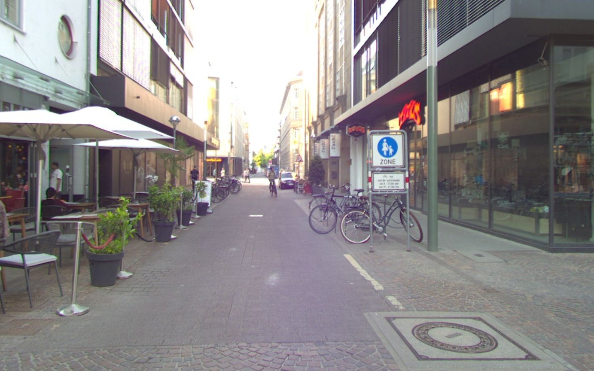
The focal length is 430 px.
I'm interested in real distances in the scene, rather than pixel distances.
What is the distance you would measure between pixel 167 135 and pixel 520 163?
9.79 m

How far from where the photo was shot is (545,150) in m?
23.2

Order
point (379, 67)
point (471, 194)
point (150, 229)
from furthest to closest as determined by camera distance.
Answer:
point (379, 67) → point (471, 194) → point (150, 229)

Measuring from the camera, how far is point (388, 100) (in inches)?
596

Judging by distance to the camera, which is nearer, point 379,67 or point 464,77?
point 464,77

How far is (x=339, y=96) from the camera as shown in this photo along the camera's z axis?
26.5m

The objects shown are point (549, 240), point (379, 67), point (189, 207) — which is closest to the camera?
point (549, 240)

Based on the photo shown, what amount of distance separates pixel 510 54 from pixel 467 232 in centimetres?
393

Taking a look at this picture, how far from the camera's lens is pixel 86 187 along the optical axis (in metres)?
14.1

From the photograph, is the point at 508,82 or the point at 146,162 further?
the point at 146,162

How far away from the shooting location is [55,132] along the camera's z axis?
755 centimetres

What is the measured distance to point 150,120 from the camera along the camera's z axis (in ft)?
59.5

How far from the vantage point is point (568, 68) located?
9.35m

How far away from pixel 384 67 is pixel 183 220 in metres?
10.5

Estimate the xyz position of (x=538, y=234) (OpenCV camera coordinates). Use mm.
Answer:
(4517, 881, 8298)

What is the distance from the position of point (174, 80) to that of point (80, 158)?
1450 cm

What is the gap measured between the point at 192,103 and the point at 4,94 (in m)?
25.2

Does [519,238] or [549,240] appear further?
[519,238]

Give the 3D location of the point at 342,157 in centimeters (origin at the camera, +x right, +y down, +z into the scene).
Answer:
(276, -172, 2662)

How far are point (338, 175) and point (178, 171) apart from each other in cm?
1663

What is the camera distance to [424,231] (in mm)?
10405

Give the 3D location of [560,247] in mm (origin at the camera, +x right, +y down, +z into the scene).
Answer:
(4642, 1050, 7855)

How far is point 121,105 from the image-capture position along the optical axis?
568 inches
